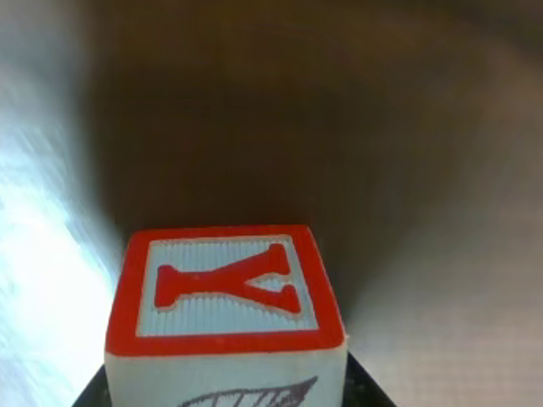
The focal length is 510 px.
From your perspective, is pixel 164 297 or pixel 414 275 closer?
pixel 164 297

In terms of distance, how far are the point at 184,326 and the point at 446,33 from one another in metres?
0.056

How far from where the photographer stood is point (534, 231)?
95mm

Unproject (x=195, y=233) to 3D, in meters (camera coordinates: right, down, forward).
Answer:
(-0.013, 0.005, 0.085)

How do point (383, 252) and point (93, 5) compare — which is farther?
point (383, 252)

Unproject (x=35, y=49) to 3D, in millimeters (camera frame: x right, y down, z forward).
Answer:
(-34, -22, 70)

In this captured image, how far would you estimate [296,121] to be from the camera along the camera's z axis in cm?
8.0

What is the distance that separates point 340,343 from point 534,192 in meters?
0.046

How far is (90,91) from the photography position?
0.241ft

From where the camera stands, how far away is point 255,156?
82 millimetres

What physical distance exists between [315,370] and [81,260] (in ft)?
0.148

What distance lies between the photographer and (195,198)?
0.084 meters

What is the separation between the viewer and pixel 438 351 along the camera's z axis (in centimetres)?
10.6

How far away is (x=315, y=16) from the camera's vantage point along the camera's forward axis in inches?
2.88

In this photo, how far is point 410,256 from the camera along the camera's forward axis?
9.4cm

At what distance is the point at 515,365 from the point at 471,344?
0.012 metres

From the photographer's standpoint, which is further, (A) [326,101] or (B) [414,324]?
(B) [414,324]

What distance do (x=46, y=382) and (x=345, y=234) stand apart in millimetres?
67

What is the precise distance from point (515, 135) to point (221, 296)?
53 mm

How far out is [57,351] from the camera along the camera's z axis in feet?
0.314

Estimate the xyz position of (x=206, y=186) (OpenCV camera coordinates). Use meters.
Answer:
(-0.011, -0.003, 0.083)
